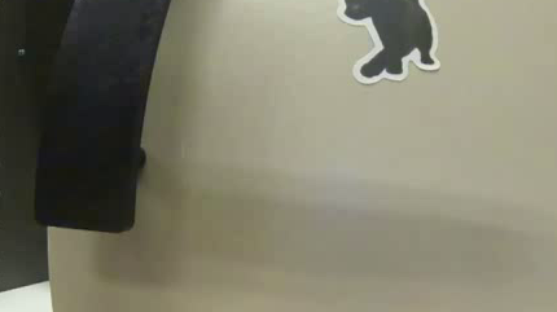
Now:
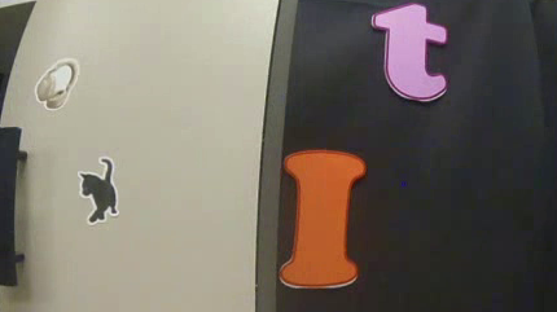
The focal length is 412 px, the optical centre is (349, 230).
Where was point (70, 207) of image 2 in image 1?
[310, 51]
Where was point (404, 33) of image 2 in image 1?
out of view
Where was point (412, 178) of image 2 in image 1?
out of view
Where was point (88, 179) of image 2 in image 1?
out of view
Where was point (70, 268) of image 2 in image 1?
[288, 191]
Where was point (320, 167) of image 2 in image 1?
hidden
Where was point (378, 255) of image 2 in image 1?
out of view
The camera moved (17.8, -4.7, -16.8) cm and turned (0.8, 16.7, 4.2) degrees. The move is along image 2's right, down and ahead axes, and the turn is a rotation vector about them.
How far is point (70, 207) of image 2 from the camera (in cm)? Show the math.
In image 1: (310, 51)
Lens distortion: too large to triangulate
Estimated depth ≈ 29.1 cm
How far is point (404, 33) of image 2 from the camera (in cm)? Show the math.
In image 1: out of view, so can't triangulate
Estimated depth ≈ 86.5 cm
